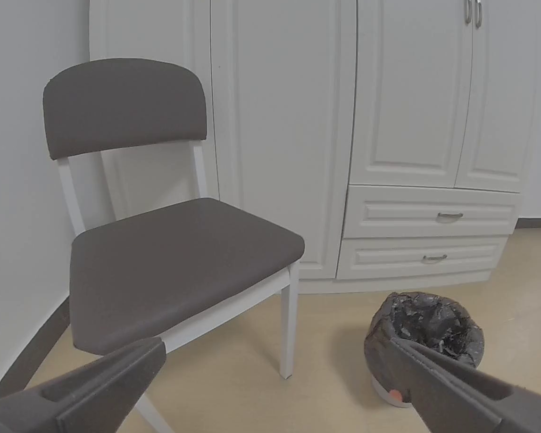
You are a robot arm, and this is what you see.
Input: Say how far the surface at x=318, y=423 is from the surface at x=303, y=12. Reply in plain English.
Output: The straight-line distance between the surface at x=318, y=423 and the surface at x=303, y=12 is 41.4 in.
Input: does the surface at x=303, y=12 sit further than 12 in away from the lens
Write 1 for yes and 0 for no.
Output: 1
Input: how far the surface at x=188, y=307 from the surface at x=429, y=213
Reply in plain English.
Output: The estimated distance from the surface at x=429, y=213 to the surface at x=188, y=307 is 32.1 in.
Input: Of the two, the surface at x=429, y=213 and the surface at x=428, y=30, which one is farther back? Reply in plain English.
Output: Measured from the camera, the farther of the surface at x=429, y=213 and the surface at x=428, y=30 is the surface at x=429, y=213.
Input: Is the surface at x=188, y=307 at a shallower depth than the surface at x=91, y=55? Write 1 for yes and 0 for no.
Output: 1
